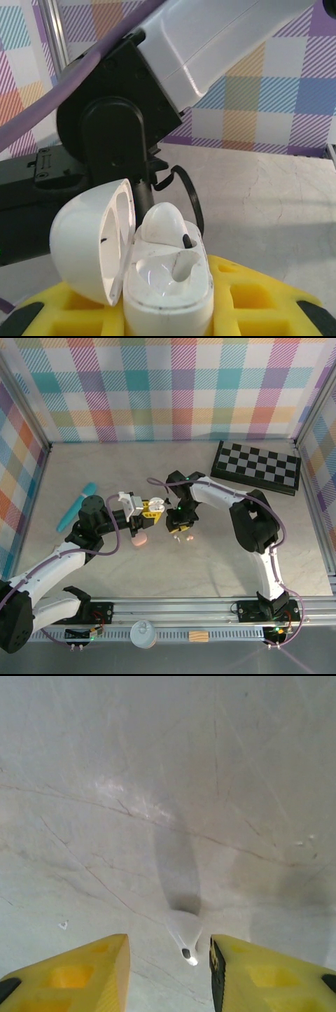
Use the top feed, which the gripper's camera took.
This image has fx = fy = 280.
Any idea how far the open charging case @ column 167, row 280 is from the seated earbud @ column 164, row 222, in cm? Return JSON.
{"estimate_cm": 2.0}
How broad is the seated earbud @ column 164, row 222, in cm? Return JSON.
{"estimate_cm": 1.3}
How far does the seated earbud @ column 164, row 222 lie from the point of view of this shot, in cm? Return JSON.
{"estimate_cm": 7.9}
